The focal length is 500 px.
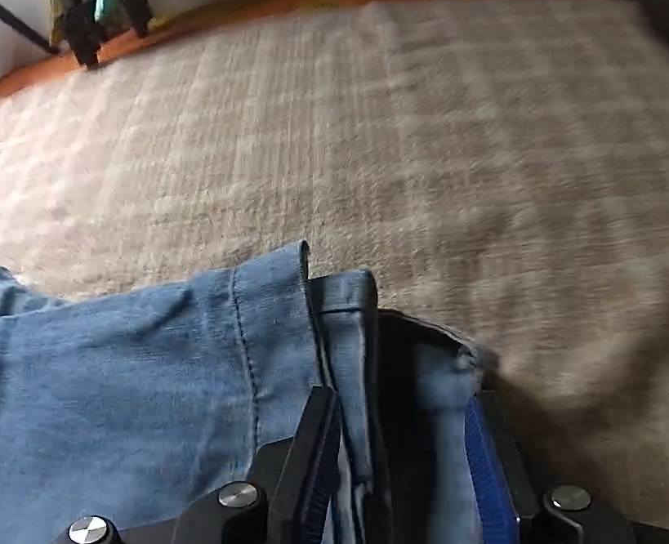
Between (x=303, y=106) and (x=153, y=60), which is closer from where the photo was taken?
(x=303, y=106)

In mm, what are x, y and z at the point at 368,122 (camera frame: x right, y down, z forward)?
(19, -89, 289)

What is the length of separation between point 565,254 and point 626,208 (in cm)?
4.7

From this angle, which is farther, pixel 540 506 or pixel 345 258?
pixel 345 258

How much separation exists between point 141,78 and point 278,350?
31.5 cm

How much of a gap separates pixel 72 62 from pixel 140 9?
0.092 meters

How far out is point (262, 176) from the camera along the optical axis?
28.0 cm

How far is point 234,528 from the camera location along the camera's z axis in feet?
0.231

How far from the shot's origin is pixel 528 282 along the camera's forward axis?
0.212m

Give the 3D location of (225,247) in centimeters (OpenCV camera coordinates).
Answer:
(-5.7, -1.3, 25.6)

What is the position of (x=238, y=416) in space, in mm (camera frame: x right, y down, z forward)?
(-33, 49, 164)

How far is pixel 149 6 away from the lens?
1.423 feet

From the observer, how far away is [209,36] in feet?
1.304

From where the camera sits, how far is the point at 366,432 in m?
0.149

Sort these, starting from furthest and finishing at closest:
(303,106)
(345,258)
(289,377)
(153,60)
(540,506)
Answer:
(153,60) > (303,106) > (345,258) > (289,377) > (540,506)

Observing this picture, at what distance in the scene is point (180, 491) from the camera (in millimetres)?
153

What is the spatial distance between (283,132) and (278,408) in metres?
0.188

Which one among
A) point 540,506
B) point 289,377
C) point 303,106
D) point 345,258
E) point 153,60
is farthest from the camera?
point 153,60

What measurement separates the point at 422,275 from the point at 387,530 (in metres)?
0.120

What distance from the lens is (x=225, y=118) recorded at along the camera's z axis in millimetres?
318

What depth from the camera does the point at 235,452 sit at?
0.517ft

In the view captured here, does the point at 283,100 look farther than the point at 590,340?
Yes

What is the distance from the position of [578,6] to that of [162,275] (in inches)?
14.84
